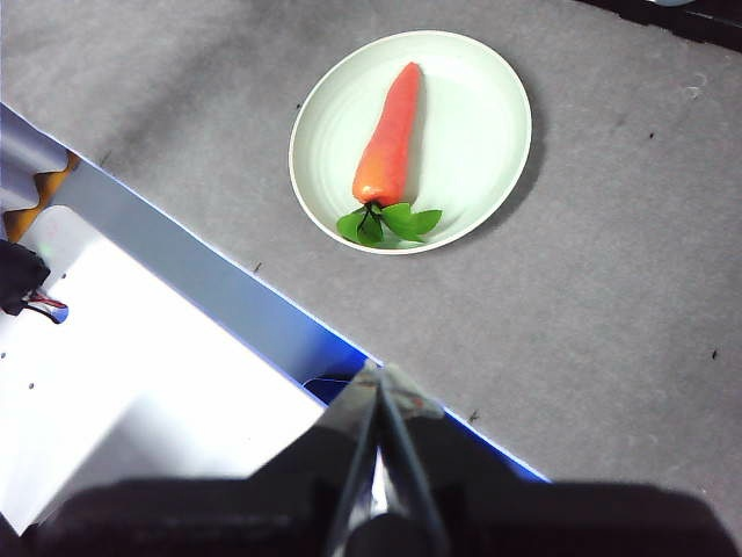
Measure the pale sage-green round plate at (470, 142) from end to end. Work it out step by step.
Actual span ≈ 20.0 cm
Endpoints: (298, 198), (522, 86)
Span in pixels = √((522 - 298)² + (198 - 86)²) = 250 px
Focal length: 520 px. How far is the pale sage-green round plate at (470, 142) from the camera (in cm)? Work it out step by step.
Depth = focal length · actual span / span in pixels = 520 · 20.0 / 250 = 41.6 cm
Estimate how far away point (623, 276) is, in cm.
37.0
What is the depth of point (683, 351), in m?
0.346
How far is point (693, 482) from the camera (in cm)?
32.5
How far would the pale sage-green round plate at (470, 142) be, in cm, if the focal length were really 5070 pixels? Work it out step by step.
Depth = focal length · actual span / span in pixels = 5070 · 20.0 / 250 = 405.6 cm
